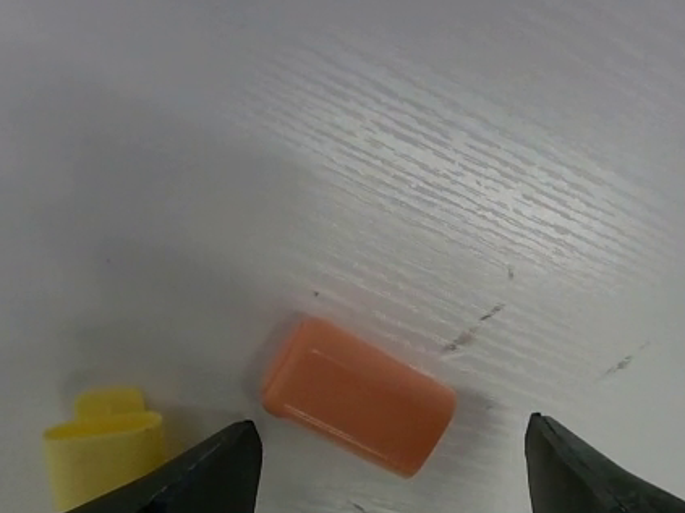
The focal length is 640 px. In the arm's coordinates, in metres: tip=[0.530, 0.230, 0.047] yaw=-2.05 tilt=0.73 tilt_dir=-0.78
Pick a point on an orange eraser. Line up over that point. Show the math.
Orange eraser: at (358, 397)
Going straight down, the gripper lands at: (392, 430)
Offset right in the image ~ -0.008 m
Offset up in the image ~ 0.009 m
Image right, in the arm's axes = (cos(yaw), sin(yaw)) = (cos(-2.05), sin(-2.05)) = (-0.461, -0.887)
Image up, in the arm's axes = (-sin(yaw), cos(yaw)) = (0.887, -0.461)
Move = offset right * image right + offset up * image up = -0.008 * (-0.461, -0.887) + 0.009 * (0.887, -0.461) = (0.012, 0.003) m
New position = tip + move = (0.530, 0.230) + (0.012, 0.003) = (0.542, 0.233) m
Distance to move = sqrt(0.012**2 + 0.003**2) = 0.012 m
Lined up before moving (within 0.02 m)? 0.012 < 0.02, so yes
